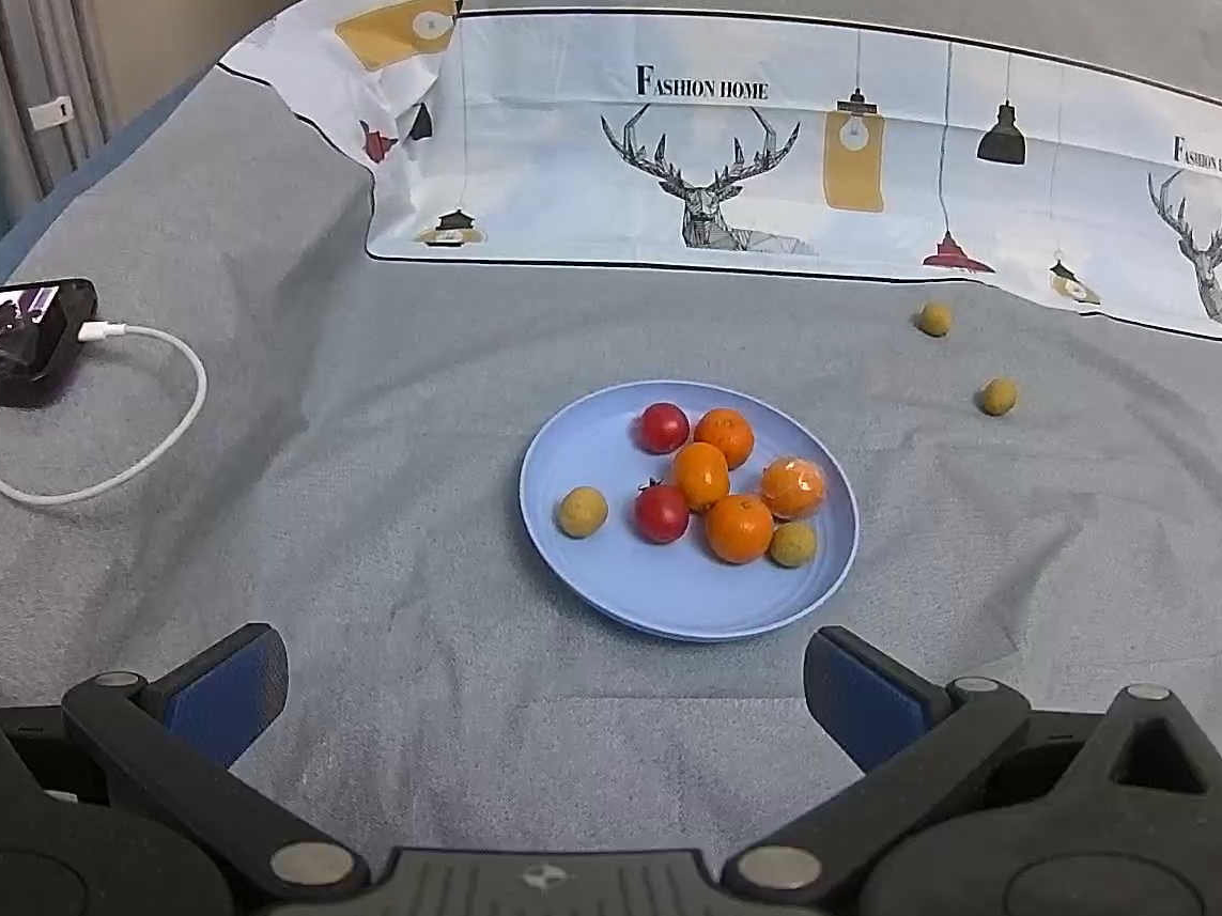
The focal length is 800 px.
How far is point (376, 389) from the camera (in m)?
0.530
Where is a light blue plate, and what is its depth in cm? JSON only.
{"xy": [678, 592], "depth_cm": 41.9}
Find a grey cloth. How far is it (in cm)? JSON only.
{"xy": [1164, 491], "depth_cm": 46.6}
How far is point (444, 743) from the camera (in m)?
0.351
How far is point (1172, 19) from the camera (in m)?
0.565
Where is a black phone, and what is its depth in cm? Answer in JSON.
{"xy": [0, 346], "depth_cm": 29.0}
